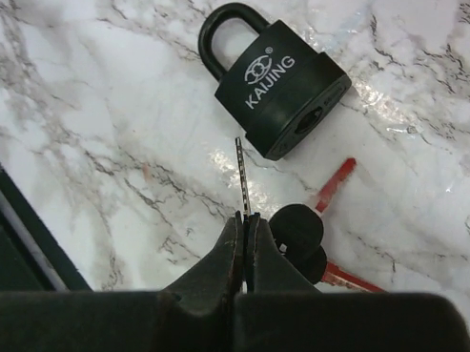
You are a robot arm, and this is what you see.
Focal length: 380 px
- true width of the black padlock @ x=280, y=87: 50 mm
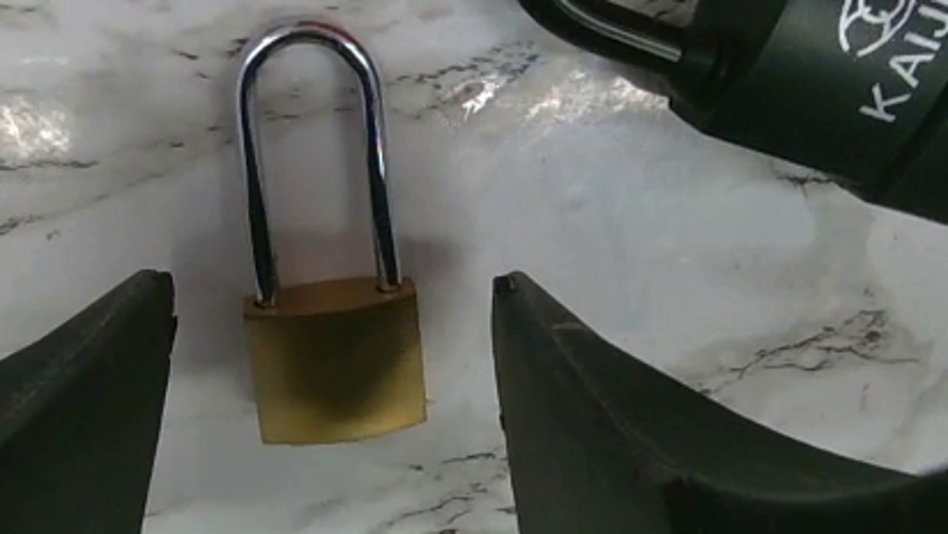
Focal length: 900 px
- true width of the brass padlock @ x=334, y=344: 24 mm
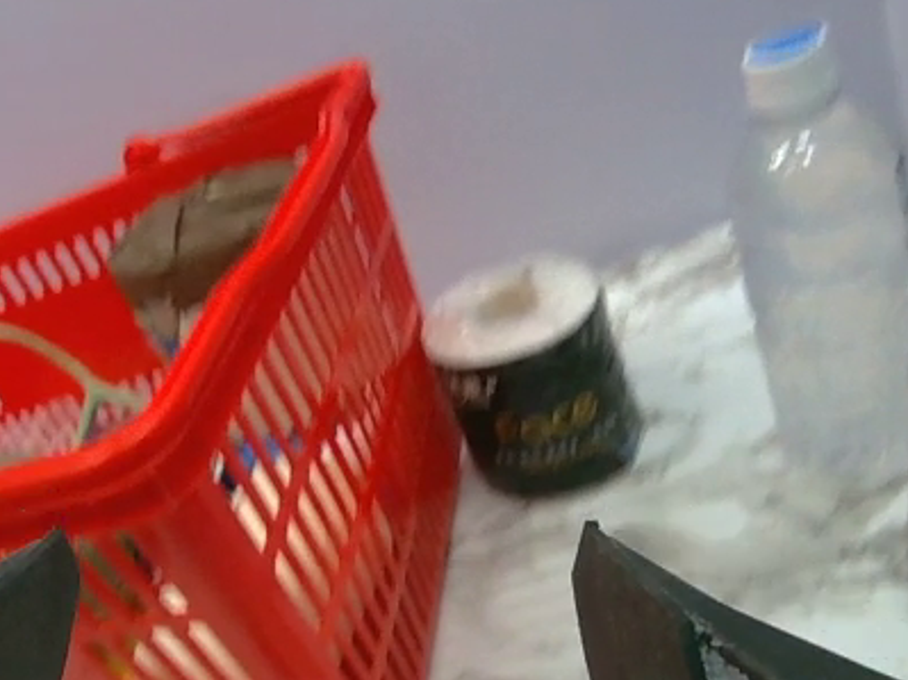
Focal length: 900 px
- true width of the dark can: 89 mm
